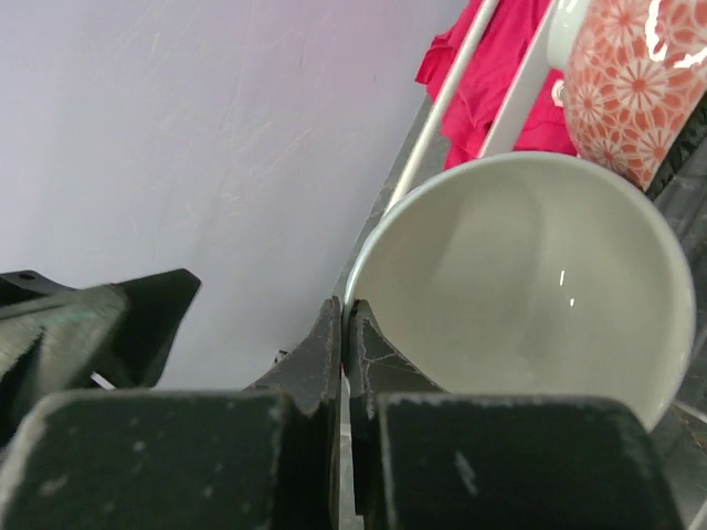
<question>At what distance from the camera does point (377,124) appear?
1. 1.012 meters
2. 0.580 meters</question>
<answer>2.</answer>
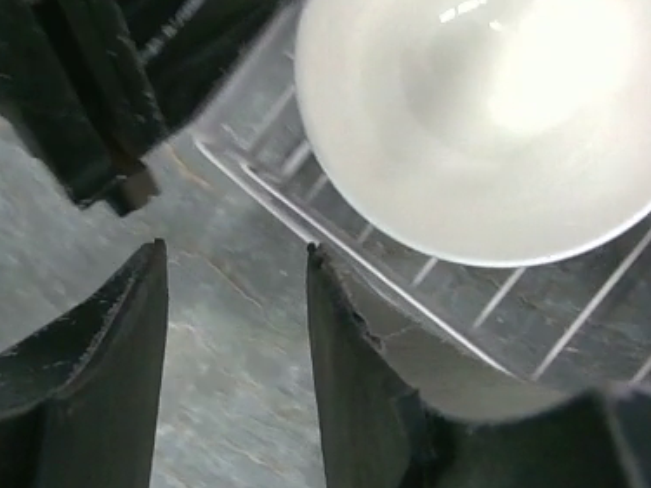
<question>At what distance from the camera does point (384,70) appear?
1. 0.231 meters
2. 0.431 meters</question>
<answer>1.</answer>
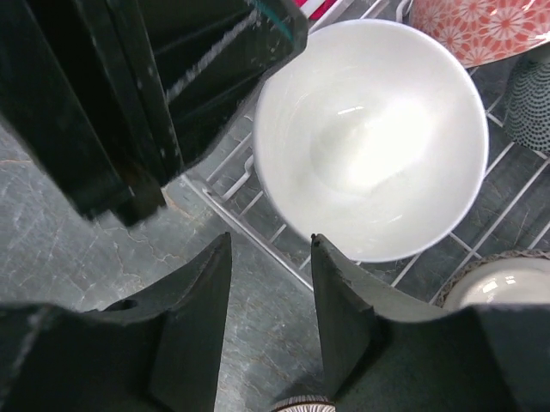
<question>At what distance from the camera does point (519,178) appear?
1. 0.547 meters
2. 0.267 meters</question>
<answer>2.</answer>
